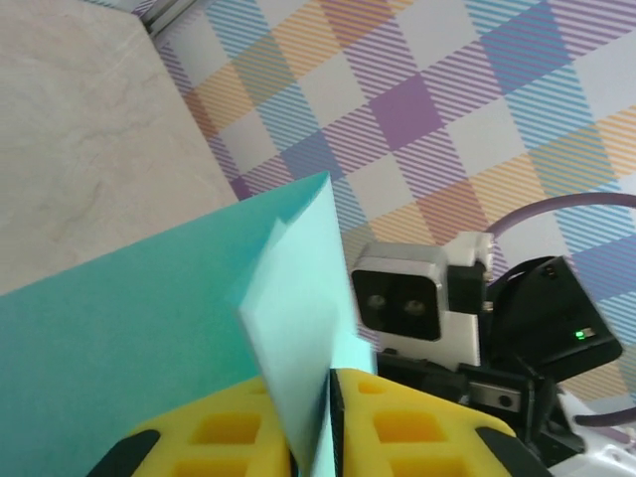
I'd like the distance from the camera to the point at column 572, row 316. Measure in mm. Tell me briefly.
Maybe 224 millimeters.
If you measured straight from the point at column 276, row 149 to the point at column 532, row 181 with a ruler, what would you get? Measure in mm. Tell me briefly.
Best guess: 418 millimeters.
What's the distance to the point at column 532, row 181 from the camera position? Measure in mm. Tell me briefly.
The camera is 590 millimeters from the point at column 532, row 181.
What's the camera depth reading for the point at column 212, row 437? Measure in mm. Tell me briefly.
68 millimeters from the camera.
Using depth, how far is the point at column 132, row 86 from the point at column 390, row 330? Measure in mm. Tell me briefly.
~523 millimeters
